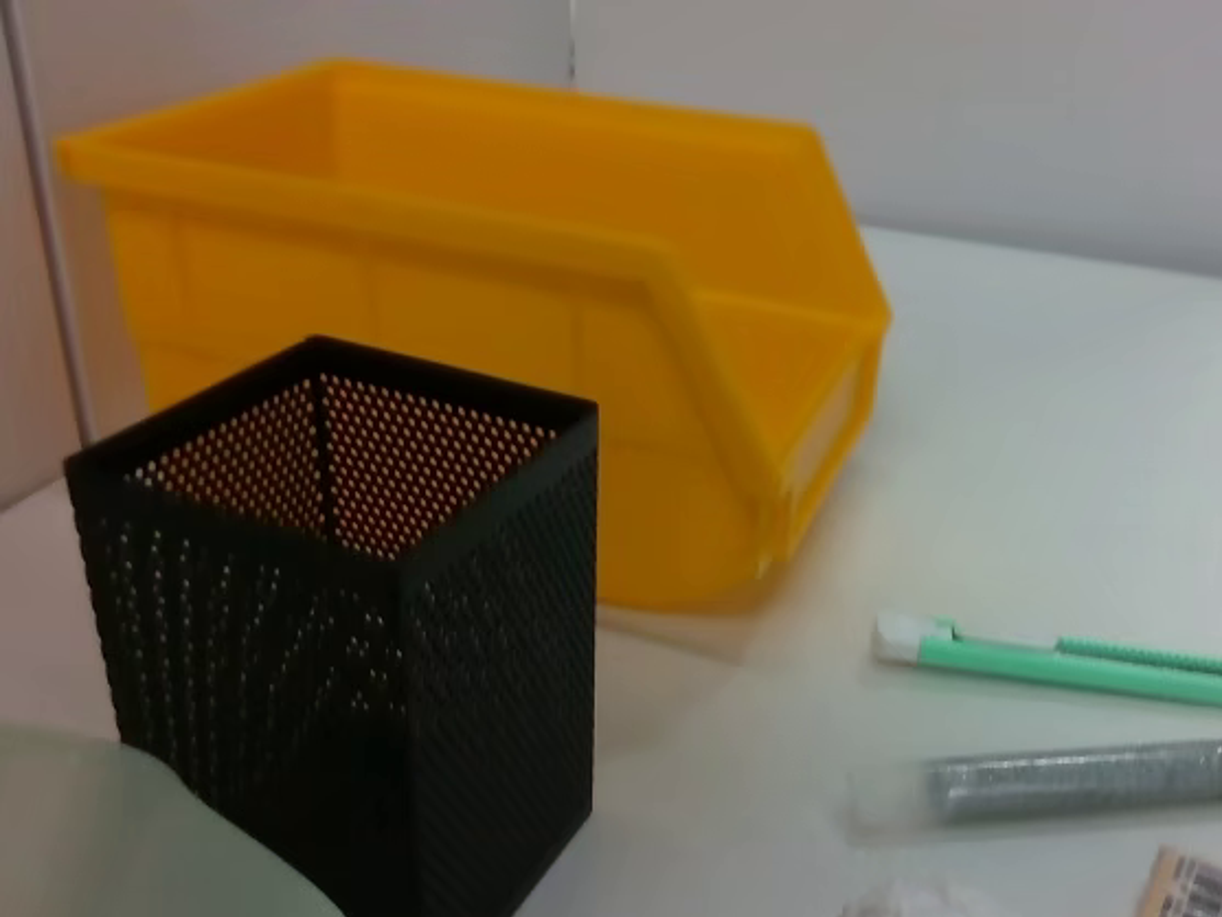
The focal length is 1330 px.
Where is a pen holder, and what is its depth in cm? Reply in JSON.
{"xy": [338, 549], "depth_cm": 22.0}
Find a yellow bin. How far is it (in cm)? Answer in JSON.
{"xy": [654, 262], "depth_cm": 33.4}
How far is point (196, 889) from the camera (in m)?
0.250
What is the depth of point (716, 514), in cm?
36.8
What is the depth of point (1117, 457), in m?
0.531
